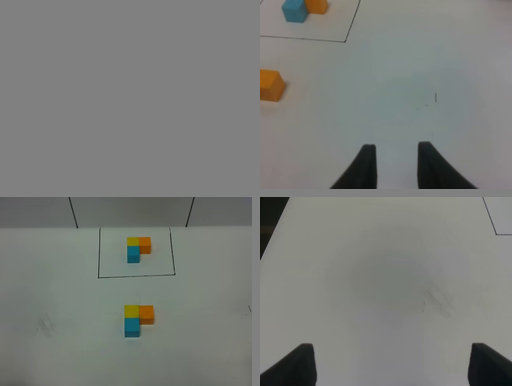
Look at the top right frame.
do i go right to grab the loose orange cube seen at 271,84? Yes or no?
No
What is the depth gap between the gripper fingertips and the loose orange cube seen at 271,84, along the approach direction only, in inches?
11.5 in
